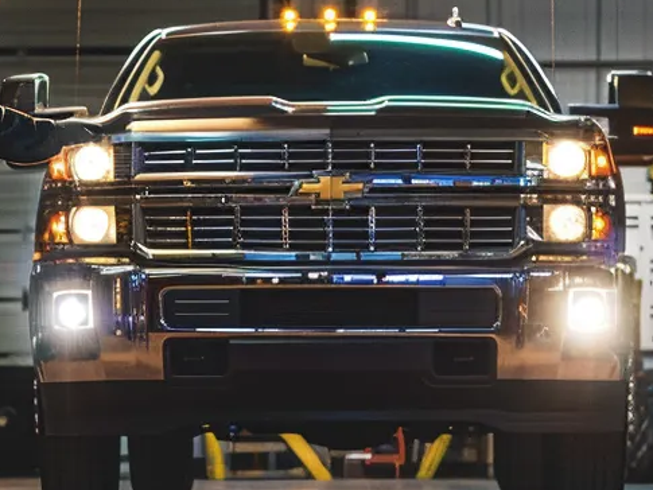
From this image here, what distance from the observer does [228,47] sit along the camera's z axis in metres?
9.61

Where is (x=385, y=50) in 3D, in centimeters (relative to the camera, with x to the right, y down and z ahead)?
(25, -83, 955)

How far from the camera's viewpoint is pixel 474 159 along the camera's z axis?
8.26 meters

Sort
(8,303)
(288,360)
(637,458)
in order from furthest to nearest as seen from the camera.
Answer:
(8,303) > (637,458) > (288,360)

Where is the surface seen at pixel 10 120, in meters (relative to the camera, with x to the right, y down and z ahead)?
(-0.91, -0.36, 6.45)

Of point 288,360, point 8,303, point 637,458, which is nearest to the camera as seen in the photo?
point 288,360

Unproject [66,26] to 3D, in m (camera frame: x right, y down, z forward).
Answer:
(-2.91, -2.45, 25.12)

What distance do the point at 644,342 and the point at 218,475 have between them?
6.15 m

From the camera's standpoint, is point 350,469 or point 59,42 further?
point 59,42

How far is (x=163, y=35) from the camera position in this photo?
9.75 m

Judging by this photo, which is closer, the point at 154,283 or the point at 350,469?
the point at 154,283

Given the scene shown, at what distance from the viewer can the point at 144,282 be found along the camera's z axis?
803 cm

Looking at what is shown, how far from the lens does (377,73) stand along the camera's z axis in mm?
9415

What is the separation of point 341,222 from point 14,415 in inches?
543

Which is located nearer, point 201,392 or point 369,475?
point 201,392

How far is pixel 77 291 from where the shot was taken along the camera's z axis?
26.6ft

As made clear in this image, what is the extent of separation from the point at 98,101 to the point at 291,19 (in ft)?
50.4

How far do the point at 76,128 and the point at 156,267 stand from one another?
152 cm

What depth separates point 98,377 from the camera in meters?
8.05

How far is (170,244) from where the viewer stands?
8.19 metres

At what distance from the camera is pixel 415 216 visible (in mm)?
8202

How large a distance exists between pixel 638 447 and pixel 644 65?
7.81 meters

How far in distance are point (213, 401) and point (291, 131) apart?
1.05m
